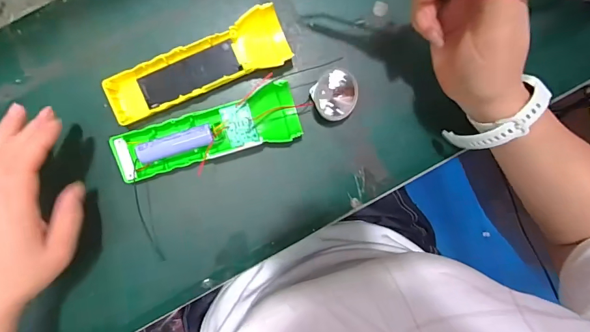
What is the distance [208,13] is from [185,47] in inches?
1.81

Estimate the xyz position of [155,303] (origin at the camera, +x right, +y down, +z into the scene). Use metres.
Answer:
(-0.131, 0.129, 0.350)

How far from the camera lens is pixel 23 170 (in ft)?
0.869

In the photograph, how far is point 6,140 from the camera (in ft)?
0.904

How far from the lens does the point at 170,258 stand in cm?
35.0

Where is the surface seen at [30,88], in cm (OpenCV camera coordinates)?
(-23.6, -6.9, 33.2)

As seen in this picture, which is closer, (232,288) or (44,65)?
(44,65)

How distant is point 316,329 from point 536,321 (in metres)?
0.144

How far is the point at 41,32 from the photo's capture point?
33.2 centimetres

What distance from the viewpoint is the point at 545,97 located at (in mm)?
275

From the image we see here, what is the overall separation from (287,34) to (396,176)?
0.171 meters

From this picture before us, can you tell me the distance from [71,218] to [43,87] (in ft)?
0.412

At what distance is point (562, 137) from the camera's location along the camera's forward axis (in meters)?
0.296

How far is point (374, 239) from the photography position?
442 mm

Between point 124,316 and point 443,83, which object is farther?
point 124,316

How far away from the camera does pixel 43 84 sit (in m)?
0.332

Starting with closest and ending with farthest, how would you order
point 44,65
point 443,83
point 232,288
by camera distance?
point 443,83
point 44,65
point 232,288

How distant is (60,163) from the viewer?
0.339m

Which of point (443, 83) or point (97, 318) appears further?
point (97, 318)

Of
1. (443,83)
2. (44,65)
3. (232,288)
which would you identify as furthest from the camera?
(232,288)

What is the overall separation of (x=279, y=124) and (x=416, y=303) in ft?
0.614

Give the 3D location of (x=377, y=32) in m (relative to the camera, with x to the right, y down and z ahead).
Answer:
(0.077, -0.126, 0.350)

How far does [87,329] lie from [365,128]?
0.320 meters
